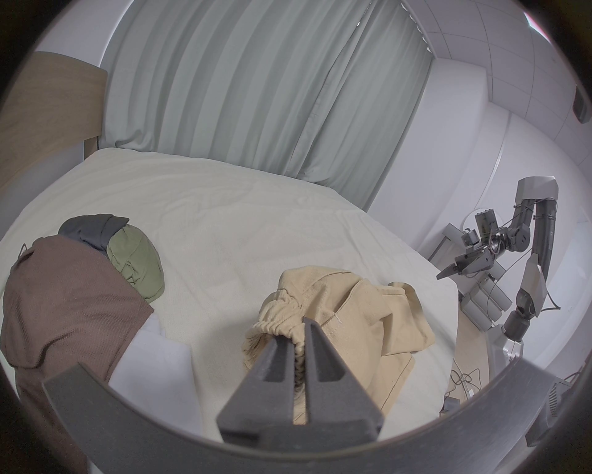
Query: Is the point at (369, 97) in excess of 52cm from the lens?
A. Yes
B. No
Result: A
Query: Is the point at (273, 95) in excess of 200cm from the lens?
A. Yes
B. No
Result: B
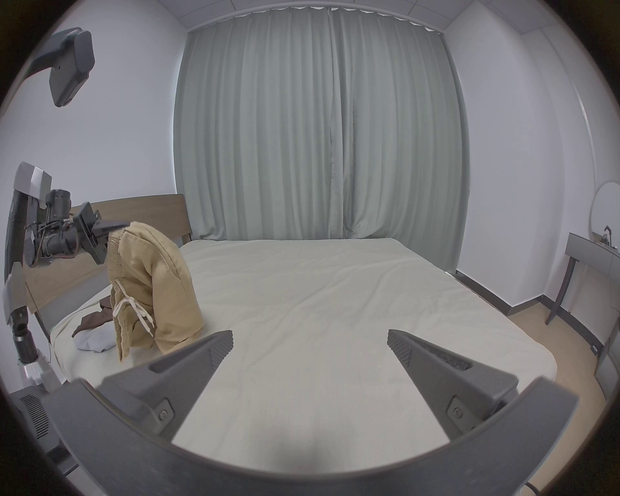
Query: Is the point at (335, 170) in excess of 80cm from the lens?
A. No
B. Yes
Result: B
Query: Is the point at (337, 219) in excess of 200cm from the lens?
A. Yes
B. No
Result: B
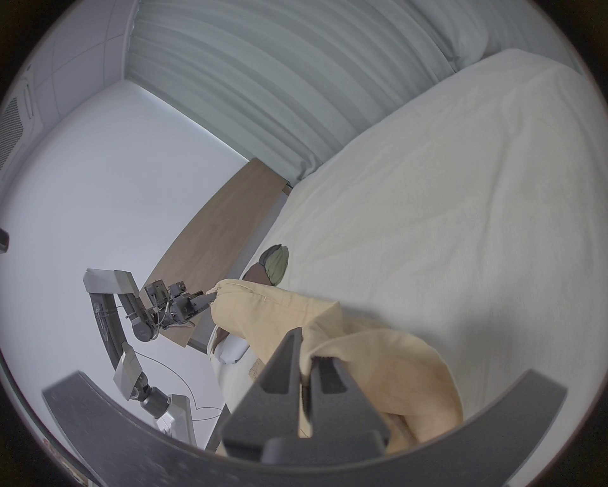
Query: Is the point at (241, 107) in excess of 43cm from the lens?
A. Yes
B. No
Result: A
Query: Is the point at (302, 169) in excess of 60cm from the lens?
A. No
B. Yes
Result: B
